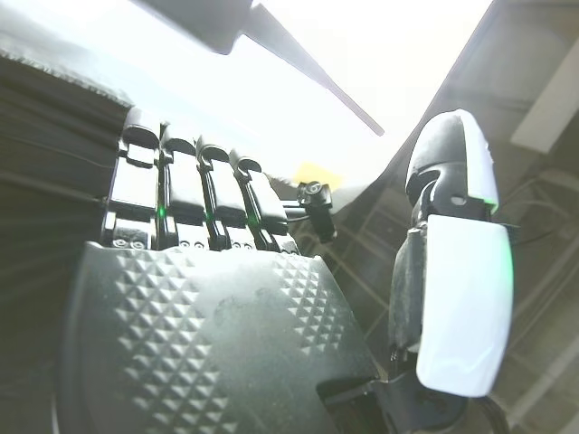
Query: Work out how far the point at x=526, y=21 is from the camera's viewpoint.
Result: 202.5 centimeters.
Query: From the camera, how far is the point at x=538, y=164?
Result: 186.7 centimeters.
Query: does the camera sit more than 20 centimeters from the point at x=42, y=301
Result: Yep.
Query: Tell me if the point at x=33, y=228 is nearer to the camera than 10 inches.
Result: Nope.
